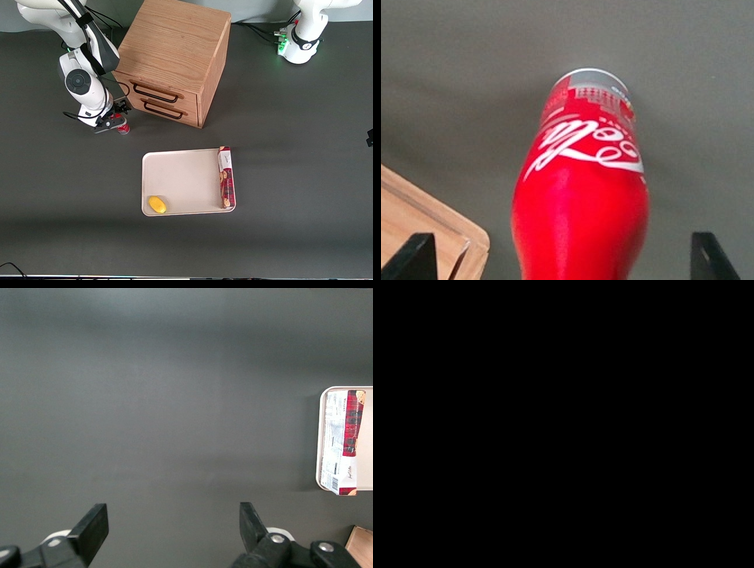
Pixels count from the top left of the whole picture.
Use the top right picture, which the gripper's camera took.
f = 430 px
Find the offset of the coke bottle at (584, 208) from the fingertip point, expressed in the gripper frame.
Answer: Right by 0.9 centimetres, then up by 1.8 centimetres, then back by 1.5 centimetres.
